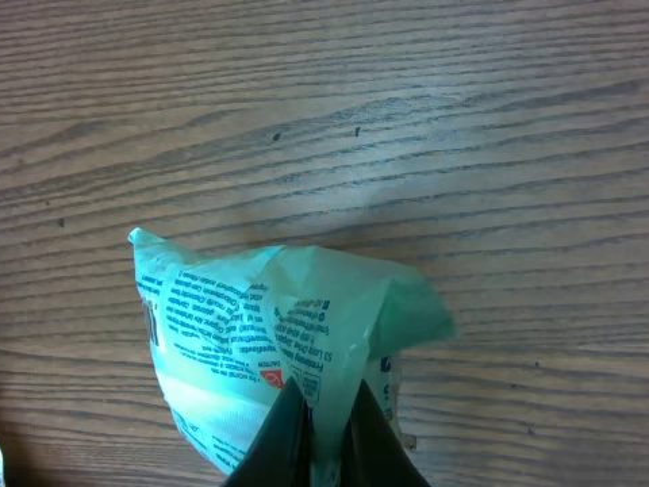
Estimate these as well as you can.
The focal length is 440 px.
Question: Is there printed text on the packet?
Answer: Yes, the packet has dark printed text on it.

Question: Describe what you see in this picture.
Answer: A pale green plastic packet with dark printing lies on a brown wood-grain surface, with two black gripper fingers at the bottom edge of the view.

Question: Work out how far the spot at pixel column 148, row 282 is from the camera's viewpoint. Use cm. Use a full sentence.
Answer: Measured from the camera, the spot at pixel column 148, row 282 is 12.6 cm away.

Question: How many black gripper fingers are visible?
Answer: Two fingers.

Question: between the pale green packet at column 262, row 344 and the spot at pixel column 398, row 259 which is further from camera
Use a full sentence.
Answer: Of the two, the pale green packet at column 262, row 344 and the spot at pixel column 398, row 259, the farther is the spot at pixel column 398, row 259.

